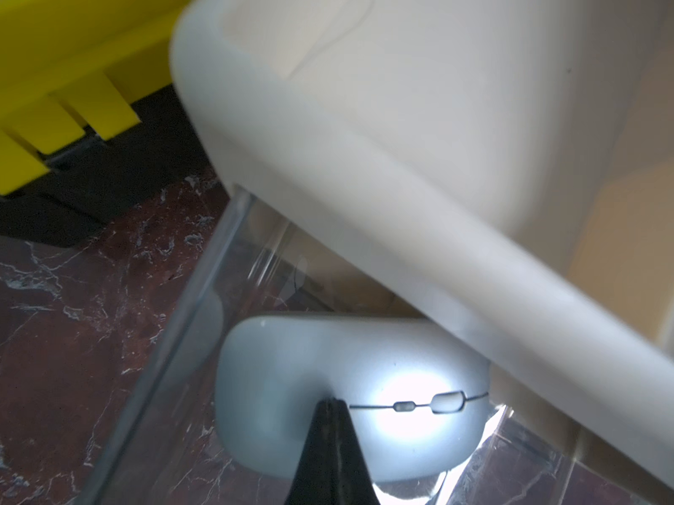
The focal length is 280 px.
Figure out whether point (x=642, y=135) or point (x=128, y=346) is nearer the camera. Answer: point (x=642, y=135)
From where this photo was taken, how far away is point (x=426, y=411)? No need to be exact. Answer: 4 in
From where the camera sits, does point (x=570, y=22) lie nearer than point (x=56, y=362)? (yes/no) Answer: yes
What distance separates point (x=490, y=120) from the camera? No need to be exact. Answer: 3 in
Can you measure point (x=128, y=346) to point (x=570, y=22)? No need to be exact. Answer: 13 in
